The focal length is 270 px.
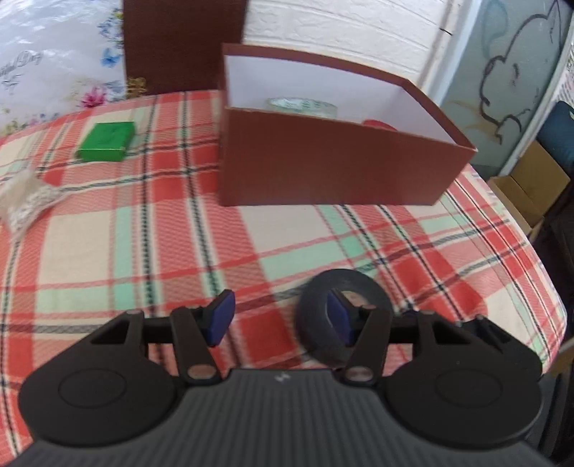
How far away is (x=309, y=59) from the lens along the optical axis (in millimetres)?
301

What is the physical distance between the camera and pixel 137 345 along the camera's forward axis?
0.069 metres

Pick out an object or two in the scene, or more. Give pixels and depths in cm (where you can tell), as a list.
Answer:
- clear tape roll (301, 106)
- green box (106, 140): 25.8 cm

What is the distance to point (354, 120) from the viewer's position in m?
0.400

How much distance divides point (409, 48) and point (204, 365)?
71.9cm

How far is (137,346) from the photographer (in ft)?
0.226

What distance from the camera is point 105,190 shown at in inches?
9.35

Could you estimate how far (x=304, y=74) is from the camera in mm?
315

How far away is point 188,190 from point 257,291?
128mm

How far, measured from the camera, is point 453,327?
2.98 inches

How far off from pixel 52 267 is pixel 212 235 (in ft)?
0.511

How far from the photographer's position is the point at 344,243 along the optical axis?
0.247 meters

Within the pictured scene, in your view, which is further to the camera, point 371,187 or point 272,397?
point 371,187

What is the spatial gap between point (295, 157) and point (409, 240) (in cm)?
15.6

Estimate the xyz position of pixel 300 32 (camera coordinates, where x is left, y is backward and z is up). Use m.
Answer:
(-0.037, -0.407, 0.384)

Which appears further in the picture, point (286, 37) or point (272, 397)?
point (286, 37)

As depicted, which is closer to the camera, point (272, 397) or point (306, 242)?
point (272, 397)

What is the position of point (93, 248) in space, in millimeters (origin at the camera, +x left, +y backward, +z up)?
(165, -193, -14)
